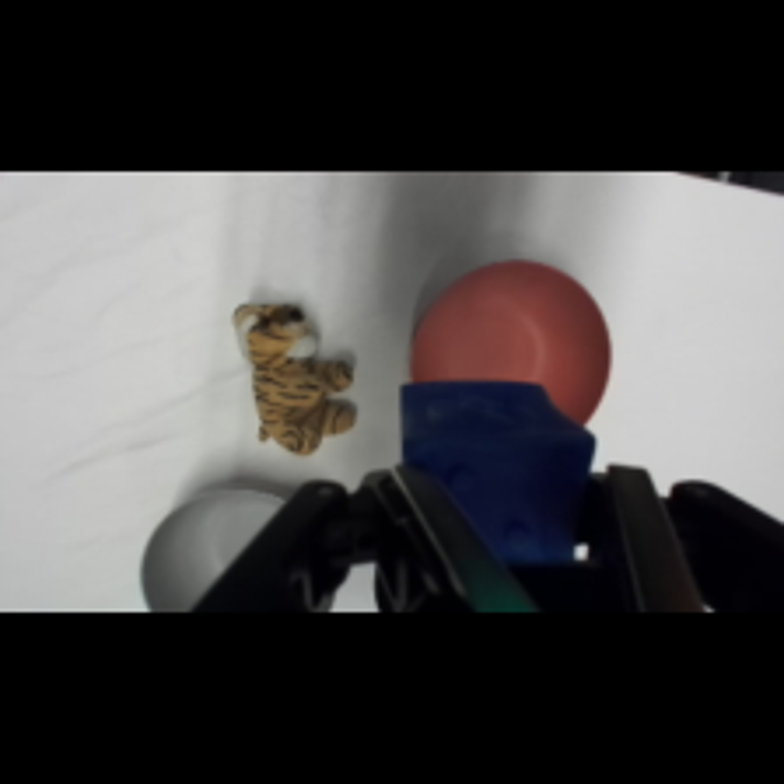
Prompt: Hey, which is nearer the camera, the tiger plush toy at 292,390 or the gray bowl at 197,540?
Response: The tiger plush toy

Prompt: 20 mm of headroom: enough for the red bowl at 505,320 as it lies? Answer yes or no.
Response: No

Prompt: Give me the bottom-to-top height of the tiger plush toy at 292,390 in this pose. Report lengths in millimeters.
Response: 83 mm

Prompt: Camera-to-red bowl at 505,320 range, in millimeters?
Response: 412 mm

